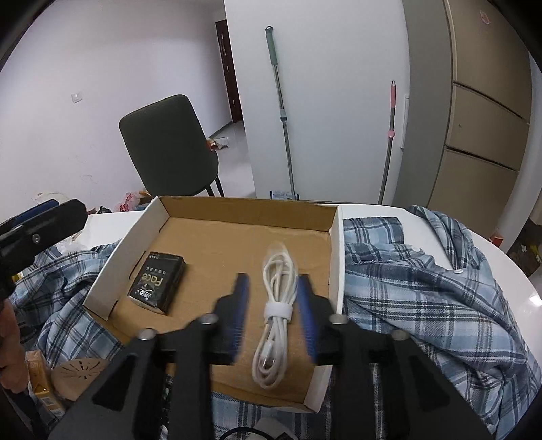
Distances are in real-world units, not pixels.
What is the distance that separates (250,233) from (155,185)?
3.024ft

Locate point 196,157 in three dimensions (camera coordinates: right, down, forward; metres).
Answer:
(-0.359, -0.337, 0.935)

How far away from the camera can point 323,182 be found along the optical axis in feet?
4.218

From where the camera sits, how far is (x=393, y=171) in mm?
1104

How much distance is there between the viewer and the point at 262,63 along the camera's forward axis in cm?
85.8

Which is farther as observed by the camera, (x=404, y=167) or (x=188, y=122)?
(x=404, y=167)

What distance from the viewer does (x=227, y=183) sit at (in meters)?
1.897

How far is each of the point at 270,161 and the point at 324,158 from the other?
0.335m

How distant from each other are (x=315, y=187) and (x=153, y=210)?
118.8 cm

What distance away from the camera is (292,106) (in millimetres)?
1003

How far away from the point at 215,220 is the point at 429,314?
0.848ft

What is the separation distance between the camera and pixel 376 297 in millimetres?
158

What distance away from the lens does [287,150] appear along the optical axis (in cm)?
116.7

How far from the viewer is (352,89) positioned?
0.854m

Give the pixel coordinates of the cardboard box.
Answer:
[334,257]

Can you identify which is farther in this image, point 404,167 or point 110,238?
point 404,167

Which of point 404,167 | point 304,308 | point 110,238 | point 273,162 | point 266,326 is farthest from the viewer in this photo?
point 273,162

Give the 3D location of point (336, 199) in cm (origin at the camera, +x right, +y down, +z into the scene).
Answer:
(44.8, -18.2, 135.0)
